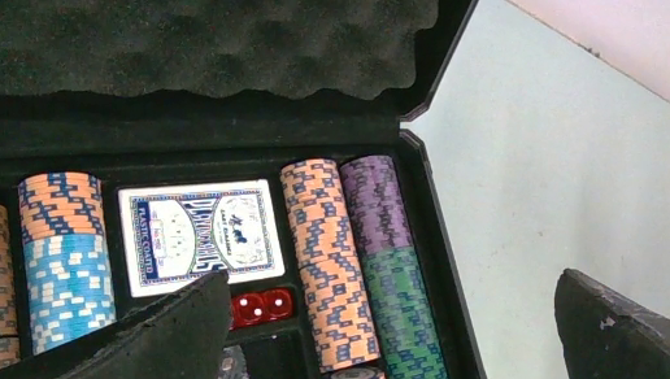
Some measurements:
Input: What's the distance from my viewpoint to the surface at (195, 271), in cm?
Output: around 34.3 centimeters
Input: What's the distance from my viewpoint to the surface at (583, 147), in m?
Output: around 0.552 meters
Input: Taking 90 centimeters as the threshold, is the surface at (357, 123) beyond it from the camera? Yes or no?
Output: no
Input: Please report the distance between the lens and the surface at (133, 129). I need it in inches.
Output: around 12.9 inches
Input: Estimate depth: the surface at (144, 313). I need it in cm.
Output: around 11.5 centimeters
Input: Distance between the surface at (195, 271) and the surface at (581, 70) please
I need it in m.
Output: around 0.466 meters
